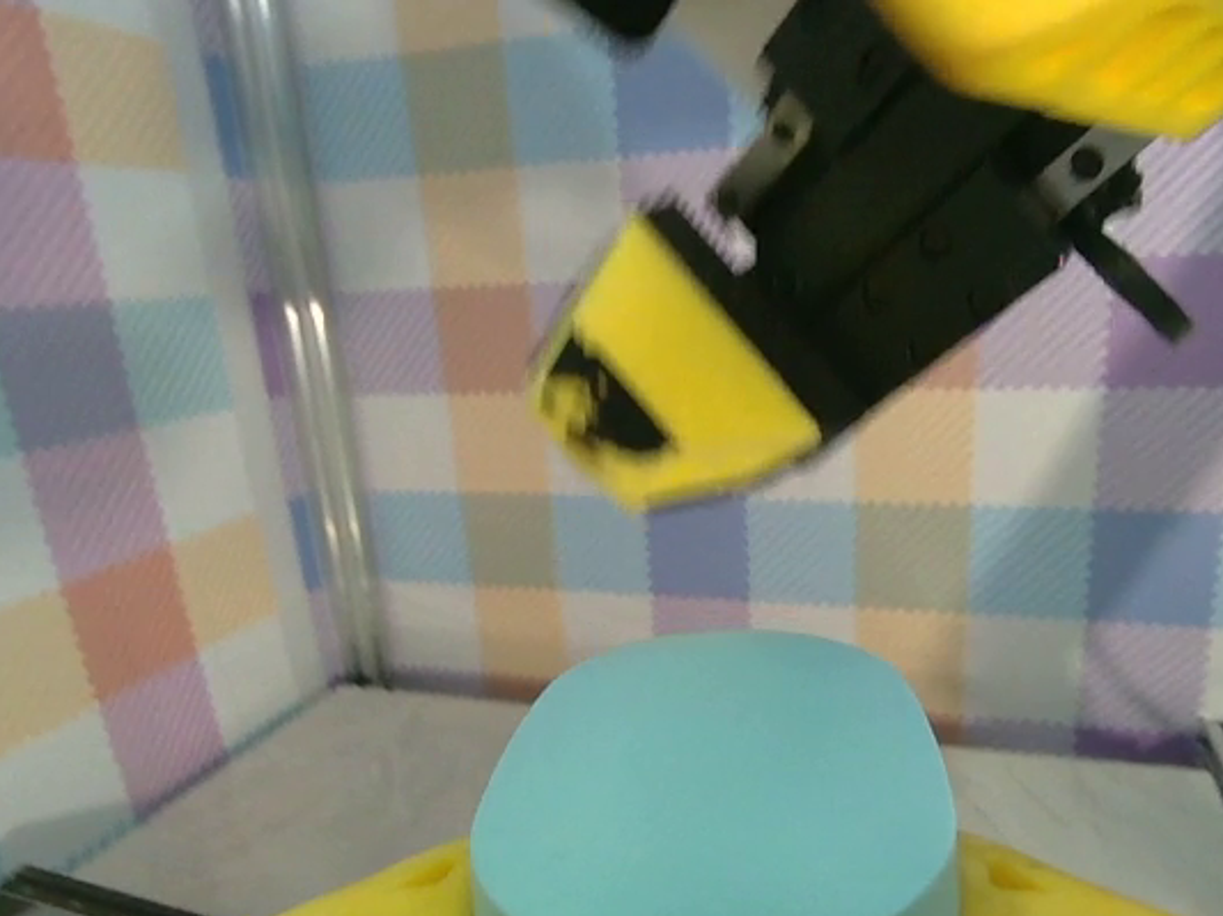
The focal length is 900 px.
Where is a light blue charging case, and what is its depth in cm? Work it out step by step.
Pixel: (714, 827)
Endpoints: (473, 866), (955, 866)
Size in the image = 955 - 473 = 482 px
True size ≈ 3.5 cm
Depth = focal length × true size / size in the image = 900 × 3.5 / 482 = 6.5 cm
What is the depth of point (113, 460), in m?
0.625
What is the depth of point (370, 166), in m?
0.733
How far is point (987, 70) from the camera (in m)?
0.084
